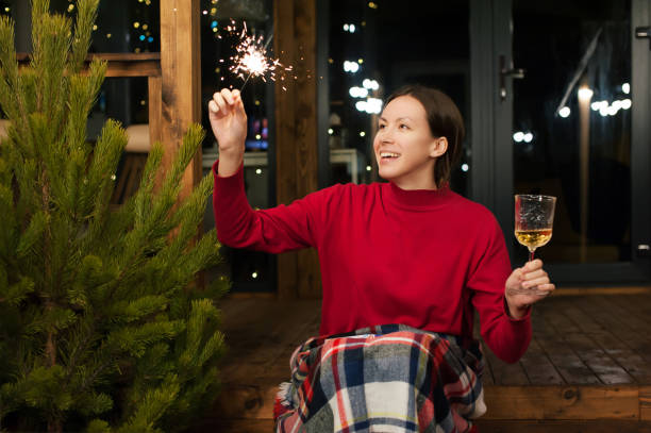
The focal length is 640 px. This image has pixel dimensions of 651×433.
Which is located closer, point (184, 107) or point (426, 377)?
point (426, 377)

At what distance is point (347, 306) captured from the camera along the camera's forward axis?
1544 mm

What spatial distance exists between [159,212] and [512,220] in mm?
2571

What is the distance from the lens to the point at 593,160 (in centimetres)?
371

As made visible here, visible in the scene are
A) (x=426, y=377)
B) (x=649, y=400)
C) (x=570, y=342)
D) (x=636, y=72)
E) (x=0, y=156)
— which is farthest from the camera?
(x=636, y=72)

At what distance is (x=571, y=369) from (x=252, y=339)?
120 centimetres

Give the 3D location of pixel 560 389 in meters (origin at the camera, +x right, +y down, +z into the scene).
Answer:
(0.69, 0.51, 1.89)

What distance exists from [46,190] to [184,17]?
0.72 m

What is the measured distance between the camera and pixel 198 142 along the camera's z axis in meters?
1.54

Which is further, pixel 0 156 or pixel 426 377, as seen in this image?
pixel 0 156

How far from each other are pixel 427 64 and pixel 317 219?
8.04 ft

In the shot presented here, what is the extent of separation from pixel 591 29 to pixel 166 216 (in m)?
3.05

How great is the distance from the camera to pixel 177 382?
4.90 ft

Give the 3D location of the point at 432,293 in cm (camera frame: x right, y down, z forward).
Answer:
(25, 18, 148)

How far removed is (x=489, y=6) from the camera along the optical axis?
3.62 m

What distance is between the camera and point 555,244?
3.77 m

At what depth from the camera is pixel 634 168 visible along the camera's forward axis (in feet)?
11.9

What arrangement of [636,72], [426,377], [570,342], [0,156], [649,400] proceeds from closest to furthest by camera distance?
1. [426,377]
2. [0,156]
3. [649,400]
4. [570,342]
5. [636,72]

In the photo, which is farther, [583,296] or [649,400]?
[583,296]

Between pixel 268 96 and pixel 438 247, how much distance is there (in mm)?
2391

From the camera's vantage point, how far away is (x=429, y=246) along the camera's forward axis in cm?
153

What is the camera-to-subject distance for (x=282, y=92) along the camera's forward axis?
364 cm

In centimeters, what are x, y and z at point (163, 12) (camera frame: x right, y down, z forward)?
(-48, -61, 191)
